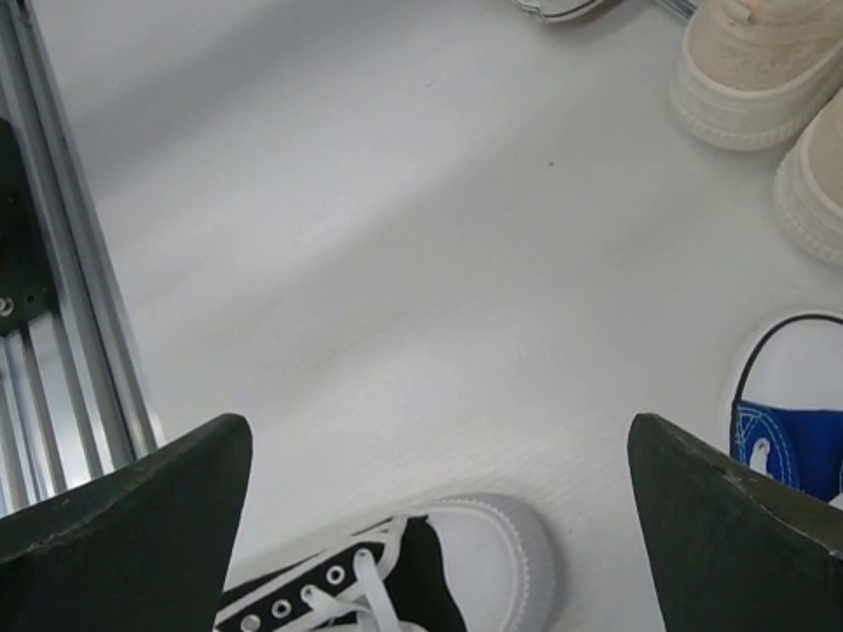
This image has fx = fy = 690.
1. Should a rope on the blue sneaker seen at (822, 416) be pulled rightwards to centre it in the frame?
No.
2. From the camera's view, if the gripper moved a little leftward, would the space between it and the blue sneaker get smaller or larger?
Larger.
